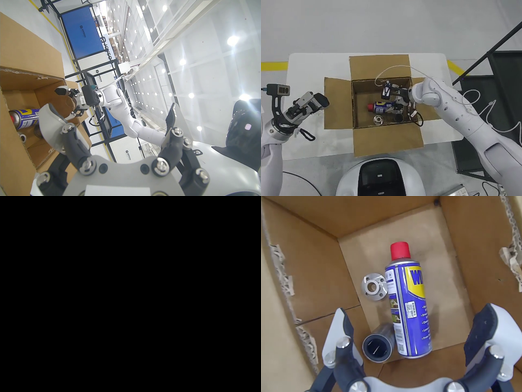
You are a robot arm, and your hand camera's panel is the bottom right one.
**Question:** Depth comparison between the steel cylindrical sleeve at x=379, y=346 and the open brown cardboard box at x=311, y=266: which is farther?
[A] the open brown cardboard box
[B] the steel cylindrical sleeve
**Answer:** B

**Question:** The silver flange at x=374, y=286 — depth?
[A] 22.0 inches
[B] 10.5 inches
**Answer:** B

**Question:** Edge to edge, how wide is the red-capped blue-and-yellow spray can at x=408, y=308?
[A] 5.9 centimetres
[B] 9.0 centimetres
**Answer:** A

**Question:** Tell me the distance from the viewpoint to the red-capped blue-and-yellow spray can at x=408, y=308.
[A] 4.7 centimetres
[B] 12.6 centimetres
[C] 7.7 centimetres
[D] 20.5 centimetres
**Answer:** D

